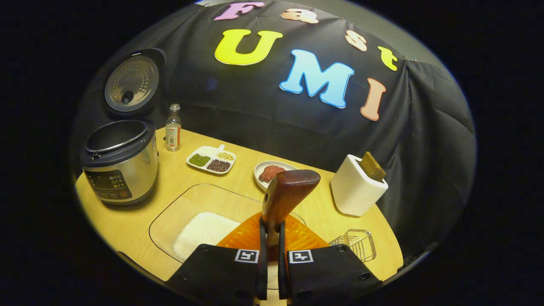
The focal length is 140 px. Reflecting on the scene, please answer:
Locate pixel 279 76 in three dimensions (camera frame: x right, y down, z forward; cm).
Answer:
(2.7, -43.8, 55.8)

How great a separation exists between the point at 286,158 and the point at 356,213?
49.2cm

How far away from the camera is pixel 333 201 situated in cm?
42.5

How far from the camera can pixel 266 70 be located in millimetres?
540

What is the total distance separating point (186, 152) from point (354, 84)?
925 millimetres

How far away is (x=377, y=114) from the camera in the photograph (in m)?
0.65

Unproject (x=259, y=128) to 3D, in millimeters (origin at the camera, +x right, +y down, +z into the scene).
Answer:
(-72, -154, 668)

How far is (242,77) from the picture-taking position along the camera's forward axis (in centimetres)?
54.5

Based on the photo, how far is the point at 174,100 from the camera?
0.54 m

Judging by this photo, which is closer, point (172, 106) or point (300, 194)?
point (300, 194)

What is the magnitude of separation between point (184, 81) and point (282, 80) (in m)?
0.53

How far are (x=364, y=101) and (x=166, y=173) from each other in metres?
1.01

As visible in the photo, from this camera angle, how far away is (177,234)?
6.95 inches

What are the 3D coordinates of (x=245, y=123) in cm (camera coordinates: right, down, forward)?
(-14.1, -18.0, 65.2)

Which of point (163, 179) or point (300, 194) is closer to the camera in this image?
point (300, 194)

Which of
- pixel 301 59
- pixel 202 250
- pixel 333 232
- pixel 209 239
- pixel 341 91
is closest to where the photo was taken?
pixel 202 250

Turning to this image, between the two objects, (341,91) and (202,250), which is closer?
(202,250)

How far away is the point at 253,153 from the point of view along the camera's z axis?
61.8cm

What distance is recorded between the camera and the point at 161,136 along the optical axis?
48.7 centimetres

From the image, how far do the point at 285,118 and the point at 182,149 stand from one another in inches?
19.73

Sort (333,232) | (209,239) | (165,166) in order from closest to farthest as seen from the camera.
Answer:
1. (209,239)
2. (333,232)
3. (165,166)

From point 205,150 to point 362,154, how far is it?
90.7cm

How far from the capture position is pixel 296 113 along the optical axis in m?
0.65
